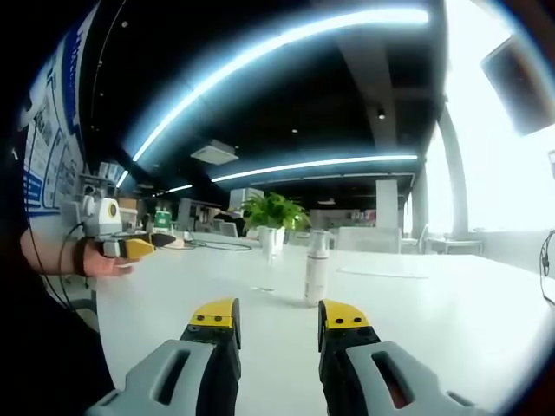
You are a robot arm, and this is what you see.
sensor-to-surface at column 173, row 185 distance: 17.0 ft
sensor-to-surface at column 227, row 70 distance: 5.1 ft
the surface at column 263, row 250 vs the surface at column 319, row 171 nearer: the surface at column 263, row 250
the surface at column 378, row 178 camera range: 15.7 ft
depth reading for the surface at column 192, row 173: 15.8 ft
